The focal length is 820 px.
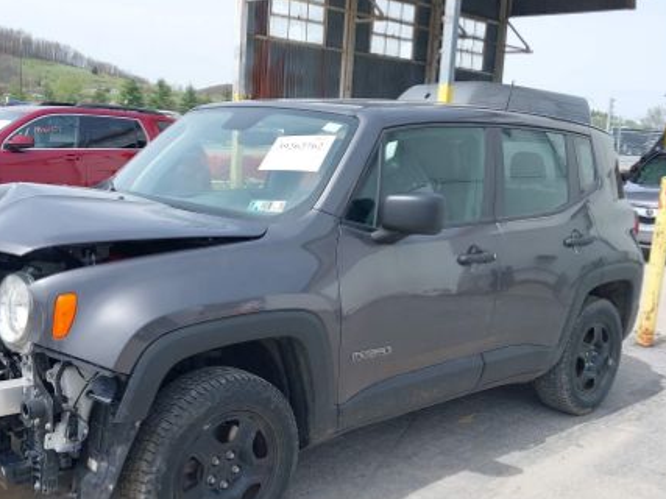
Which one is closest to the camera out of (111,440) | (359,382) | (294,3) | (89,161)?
(111,440)

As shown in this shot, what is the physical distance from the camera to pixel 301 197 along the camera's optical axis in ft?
11.6

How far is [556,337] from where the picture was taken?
15.5ft

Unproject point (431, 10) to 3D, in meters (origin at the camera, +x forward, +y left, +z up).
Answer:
(27.11, -3.17, 7.76)

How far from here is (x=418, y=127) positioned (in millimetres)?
3953

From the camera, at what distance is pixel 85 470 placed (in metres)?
2.83

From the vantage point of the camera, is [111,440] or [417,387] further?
[417,387]

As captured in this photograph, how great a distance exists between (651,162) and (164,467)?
12.0 meters

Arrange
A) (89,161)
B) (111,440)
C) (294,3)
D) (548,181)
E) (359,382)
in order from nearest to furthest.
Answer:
1. (111,440)
2. (359,382)
3. (548,181)
4. (89,161)
5. (294,3)

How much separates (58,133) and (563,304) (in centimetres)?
727

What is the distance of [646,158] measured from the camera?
533 inches

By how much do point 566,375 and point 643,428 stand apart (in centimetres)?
58

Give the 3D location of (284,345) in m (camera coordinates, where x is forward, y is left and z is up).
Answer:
(3.29, 0.19, -0.39)

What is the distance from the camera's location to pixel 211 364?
3.24 metres

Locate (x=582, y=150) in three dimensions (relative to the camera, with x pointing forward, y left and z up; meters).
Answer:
(5.07, -1.50, 0.60)

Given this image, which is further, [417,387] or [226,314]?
[417,387]

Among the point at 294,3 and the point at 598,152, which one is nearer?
the point at 598,152

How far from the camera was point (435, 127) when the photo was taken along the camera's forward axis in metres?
4.04

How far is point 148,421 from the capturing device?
290cm

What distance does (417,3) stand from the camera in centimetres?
2652

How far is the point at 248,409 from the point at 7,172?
7.40 m

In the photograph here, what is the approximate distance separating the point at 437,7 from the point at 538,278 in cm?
2412

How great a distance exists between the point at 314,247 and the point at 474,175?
1.23 m
